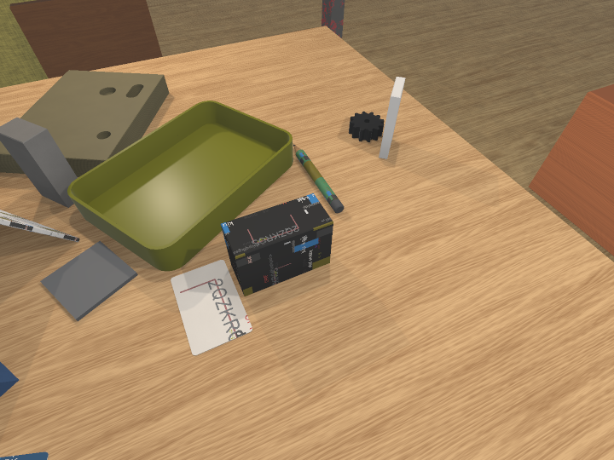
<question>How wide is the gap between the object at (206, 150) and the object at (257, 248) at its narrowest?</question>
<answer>roughly 39 millimetres</answer>
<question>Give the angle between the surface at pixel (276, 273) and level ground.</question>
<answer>roughly 90 degrees</answer>
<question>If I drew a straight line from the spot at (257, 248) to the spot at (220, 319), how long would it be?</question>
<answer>roughly 80 millimetres</answer>
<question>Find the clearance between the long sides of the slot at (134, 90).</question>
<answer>roughly 17 millimetres</answer>
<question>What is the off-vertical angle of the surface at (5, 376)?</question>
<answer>roughly 29 degrees</answer>
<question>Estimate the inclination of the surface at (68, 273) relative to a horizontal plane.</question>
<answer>roughly 0 degrees</answer>
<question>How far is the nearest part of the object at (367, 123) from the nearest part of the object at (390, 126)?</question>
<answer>roughly 4 millimetres</answer>
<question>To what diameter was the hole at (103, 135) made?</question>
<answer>roughly 17 millimetres</answer>
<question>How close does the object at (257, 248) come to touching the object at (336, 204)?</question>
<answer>roughly 39 millimetres</answer>
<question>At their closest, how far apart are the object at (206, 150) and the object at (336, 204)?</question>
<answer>roughly 4 millimetres</answer>
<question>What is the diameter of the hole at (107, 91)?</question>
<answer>roughly 22 millimetres</answer>
